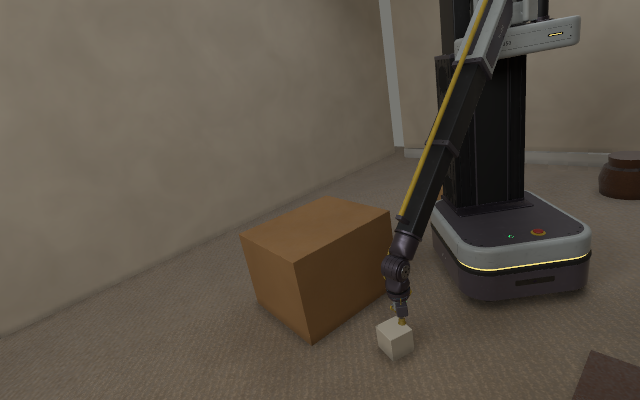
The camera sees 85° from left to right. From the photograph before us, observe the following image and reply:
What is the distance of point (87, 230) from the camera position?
1.942 m

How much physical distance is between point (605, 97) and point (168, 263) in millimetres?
3023

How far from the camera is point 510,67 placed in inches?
54.61

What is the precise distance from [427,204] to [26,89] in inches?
75.86

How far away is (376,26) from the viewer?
334.8cm

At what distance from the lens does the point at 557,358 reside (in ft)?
3.555

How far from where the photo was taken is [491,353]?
3.754 ft

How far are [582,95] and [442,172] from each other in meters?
2.065

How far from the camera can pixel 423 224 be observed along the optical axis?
3.324 ft

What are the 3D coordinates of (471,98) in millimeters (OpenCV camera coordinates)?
(459, -307, 1067)

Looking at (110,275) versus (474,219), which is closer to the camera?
(474,219)

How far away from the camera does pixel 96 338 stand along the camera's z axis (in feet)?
5.264

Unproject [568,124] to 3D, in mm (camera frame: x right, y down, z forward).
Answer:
(1770, -538, 2510)

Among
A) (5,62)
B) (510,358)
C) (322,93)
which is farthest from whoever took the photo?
(322,93)

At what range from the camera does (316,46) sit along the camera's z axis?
2.880 metres

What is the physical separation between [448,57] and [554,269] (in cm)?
88.4

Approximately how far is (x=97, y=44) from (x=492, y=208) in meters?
2.139

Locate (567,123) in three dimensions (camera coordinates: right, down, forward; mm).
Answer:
(1764, -545, 2513)

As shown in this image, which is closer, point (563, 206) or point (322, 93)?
point (563, 206)

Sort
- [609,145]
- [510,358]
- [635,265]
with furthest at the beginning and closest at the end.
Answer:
[609,145] → [635,265] → [510,358]

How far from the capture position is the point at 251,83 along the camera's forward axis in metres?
2.517

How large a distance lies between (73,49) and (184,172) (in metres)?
0.848

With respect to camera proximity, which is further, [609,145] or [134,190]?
[609,145]
